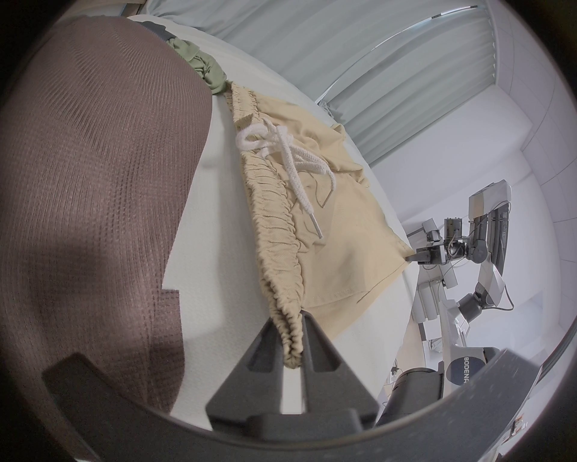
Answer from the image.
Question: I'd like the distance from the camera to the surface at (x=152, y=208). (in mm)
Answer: 64 mm

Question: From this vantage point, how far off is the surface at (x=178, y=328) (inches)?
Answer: 2.2 in

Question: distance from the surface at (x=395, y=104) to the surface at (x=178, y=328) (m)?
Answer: 2.043 m

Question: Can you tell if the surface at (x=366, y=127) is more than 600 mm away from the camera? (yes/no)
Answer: yes

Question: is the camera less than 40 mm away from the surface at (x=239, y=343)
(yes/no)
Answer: no

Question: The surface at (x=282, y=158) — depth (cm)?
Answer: 12.0 cm

